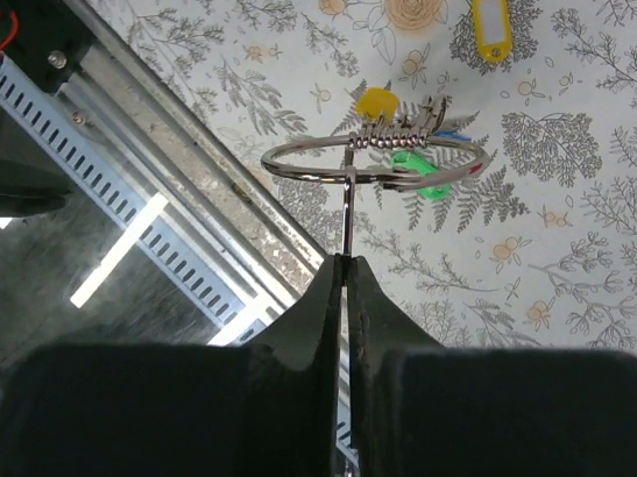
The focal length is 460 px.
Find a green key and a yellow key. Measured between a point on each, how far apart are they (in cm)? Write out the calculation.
Green key: pixel (405, 159), depth ≈ 34.3 cm
Yellow key: pixel (490, 2), depth ≈ 30.1 cm
Difference in the image plane ≈ 11.3 cm
Depth difference = 34.3 - 30.1 = 4.2 cm
Straight-line distance = sqrt(difference in the image plane^2 + depth difference^2) = sqrt(11.3^2 + 4.2^2) = 12.1 cm
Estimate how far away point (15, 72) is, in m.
0.397
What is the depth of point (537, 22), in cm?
30.1
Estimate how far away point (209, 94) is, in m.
0.366
